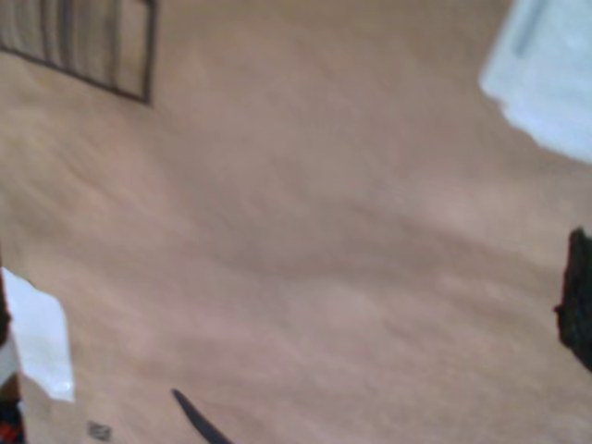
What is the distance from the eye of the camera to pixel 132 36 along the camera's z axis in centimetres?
24.2

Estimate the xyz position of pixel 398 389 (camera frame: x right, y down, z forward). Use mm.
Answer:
(52, 82, 284)

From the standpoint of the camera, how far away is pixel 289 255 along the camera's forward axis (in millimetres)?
261

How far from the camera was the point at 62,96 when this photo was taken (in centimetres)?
27.6

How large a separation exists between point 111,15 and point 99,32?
0.039 feet

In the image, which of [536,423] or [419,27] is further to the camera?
[536,423]

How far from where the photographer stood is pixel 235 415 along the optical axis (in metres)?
0.352

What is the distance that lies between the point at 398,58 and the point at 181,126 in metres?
0.105

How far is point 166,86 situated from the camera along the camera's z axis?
0.247 metres

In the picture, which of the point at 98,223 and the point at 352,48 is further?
the point at 98,223

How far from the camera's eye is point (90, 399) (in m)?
0.414

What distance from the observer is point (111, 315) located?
35.0 centimetres

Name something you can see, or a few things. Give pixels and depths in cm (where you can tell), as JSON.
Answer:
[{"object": "pale tape strip", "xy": [546, 75]}, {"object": "dark curved logo stroke", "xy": [199, 417], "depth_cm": 37.0}, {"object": "white label", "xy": [38, 334], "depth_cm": 39.6}]

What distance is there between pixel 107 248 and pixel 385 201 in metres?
0.170

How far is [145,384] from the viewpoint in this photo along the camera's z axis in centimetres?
37.1

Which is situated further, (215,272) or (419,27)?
(215,272)

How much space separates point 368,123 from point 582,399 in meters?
0.151

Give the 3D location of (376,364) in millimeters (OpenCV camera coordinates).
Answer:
(40, 69, 278)
